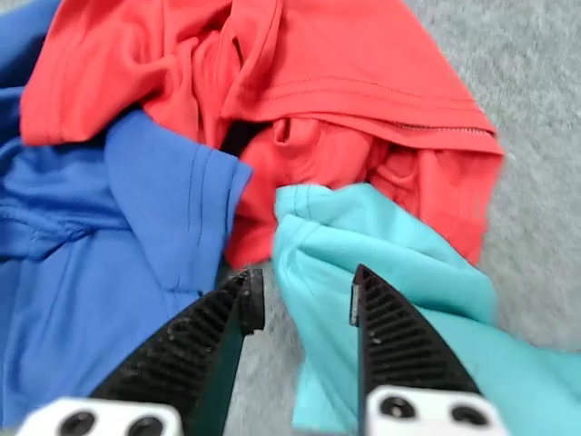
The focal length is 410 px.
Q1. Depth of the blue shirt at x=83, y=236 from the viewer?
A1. 22.9 centimeters

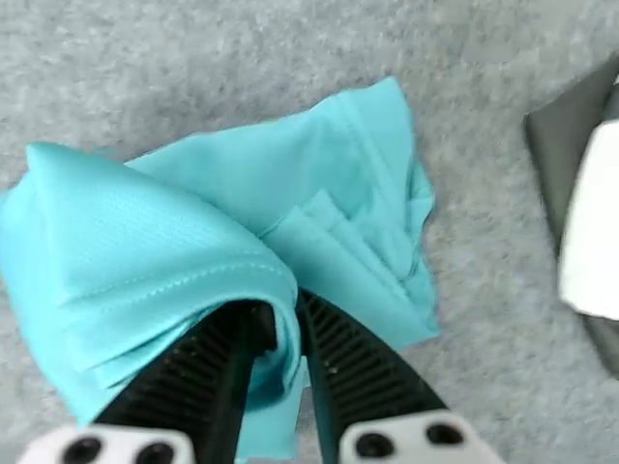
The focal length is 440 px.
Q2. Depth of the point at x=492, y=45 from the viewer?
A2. 21.5 centimeters

